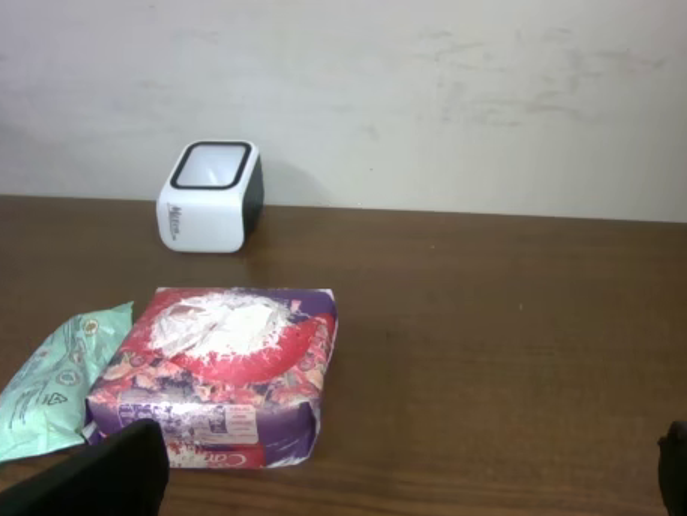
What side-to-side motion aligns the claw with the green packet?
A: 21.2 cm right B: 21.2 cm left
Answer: B: 21.2 cm left
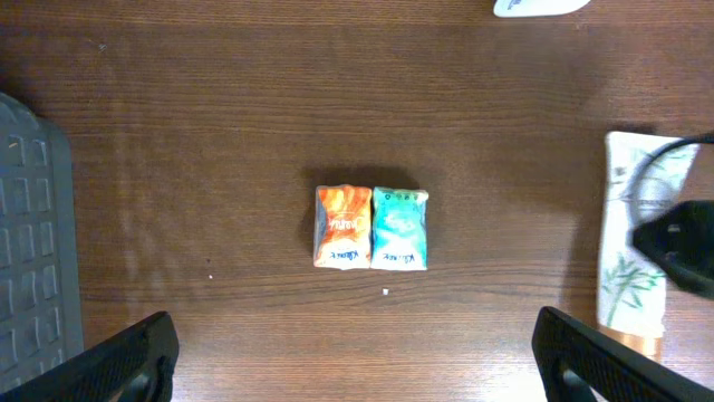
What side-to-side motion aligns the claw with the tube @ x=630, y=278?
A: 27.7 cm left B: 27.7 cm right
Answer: B: 27.7 cm right
